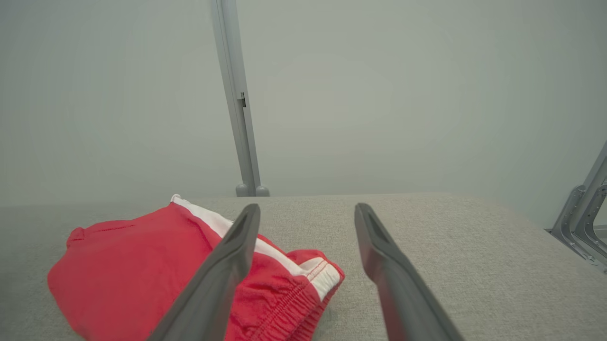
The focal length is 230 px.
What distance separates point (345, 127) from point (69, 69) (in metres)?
0.733

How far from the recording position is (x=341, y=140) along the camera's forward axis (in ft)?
2.083

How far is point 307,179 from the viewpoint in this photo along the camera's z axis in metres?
0.694

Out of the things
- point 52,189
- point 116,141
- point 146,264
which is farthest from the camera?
point 52,189

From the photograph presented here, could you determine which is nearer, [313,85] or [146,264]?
[146,264]

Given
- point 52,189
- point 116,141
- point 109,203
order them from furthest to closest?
point 52,189
point 116,141
point 109,203

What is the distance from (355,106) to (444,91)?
0.216 metres

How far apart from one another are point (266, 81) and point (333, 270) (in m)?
0.533

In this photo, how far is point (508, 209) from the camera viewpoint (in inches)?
14.04

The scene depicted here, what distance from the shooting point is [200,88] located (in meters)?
0.598

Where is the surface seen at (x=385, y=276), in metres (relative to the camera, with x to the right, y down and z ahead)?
(0.026, 0.027, 0.073)

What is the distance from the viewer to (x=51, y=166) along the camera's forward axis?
710 mm

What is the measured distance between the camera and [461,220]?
1.039 feet

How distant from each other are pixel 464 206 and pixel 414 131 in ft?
1.045

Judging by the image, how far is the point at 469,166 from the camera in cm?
65.4

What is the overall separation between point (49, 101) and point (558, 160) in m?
1.442

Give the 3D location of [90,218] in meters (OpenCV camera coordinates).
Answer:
(-0.325, 0.045, 0.349)

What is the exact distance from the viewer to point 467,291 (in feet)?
0.691

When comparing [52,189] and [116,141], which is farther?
[52,189]

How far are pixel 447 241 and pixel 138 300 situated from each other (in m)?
0.322

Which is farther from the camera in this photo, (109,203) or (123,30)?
(123,30)

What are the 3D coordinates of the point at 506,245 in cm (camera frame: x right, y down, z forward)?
(23.8, 6.6, 26.7)

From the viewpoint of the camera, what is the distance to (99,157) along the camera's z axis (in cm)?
69.3
